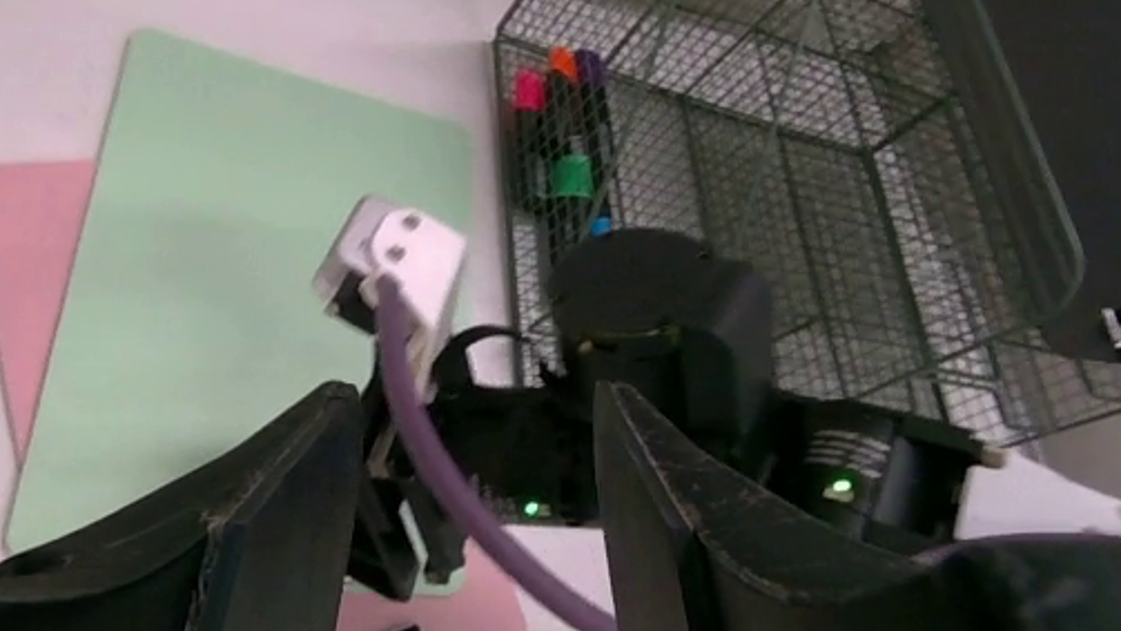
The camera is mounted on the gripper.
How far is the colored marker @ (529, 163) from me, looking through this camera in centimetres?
The colored marker @ (529, 163) appears at a camera distance of 58.5 cm.

